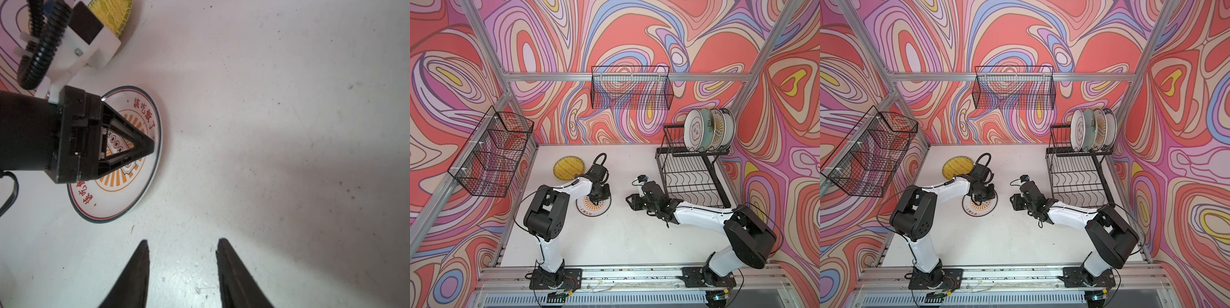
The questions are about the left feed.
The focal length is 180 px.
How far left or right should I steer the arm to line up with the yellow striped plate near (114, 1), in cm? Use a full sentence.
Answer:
The lateral offset of the yellow striped plate near (114, 1) from the gripper fingertips is 14.5 cm left.
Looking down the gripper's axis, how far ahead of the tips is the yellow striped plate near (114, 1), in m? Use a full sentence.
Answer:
Only counting the approach direction, the yellow striped plate near (114, 1) is forward of the fingertip plane by 0.386 m.
